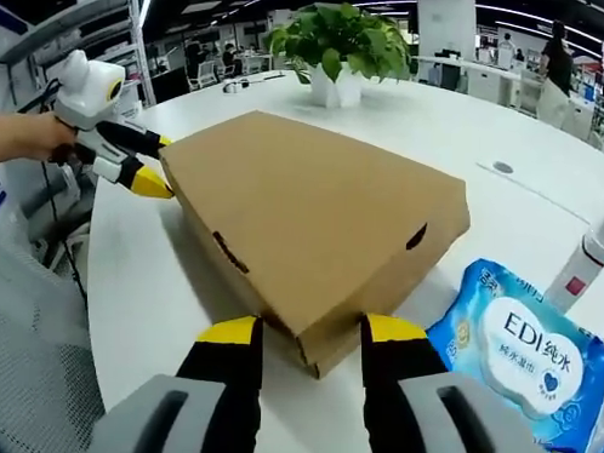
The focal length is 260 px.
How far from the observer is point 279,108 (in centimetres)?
66.5

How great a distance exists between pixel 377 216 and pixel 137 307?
235 millimetres

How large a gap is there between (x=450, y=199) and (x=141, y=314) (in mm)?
276

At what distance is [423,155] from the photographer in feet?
1.22

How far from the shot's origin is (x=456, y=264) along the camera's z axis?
0.685 ft

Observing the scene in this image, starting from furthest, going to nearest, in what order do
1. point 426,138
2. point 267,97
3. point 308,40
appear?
1. point 267,97
2. point 308,40
3. point 426,138

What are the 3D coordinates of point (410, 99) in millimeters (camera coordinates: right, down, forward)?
(324, -374, 645)

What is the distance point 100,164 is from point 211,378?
24.5 cm

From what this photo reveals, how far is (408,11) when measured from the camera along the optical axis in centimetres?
385.0

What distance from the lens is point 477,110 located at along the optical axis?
56.3 centimetres

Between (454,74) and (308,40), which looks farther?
(454,74)

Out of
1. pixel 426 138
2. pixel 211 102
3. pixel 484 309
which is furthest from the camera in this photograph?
pixel 211 102

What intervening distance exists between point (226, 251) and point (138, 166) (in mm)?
172

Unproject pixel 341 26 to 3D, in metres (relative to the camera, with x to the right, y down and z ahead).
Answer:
(0.085, -0.444, 0.435)

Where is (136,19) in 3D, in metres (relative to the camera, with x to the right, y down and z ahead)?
(-1.369, -1.611, 1.203)

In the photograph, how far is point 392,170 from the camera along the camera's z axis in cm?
16.9

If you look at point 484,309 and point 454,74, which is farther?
point 454,74

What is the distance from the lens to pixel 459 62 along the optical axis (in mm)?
2293

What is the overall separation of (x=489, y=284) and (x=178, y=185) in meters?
0.26

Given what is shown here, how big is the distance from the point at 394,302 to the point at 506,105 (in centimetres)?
336.5

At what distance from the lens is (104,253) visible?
27.1 centimetres

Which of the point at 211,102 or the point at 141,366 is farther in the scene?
the point at 211,102

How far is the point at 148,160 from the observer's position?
502mm
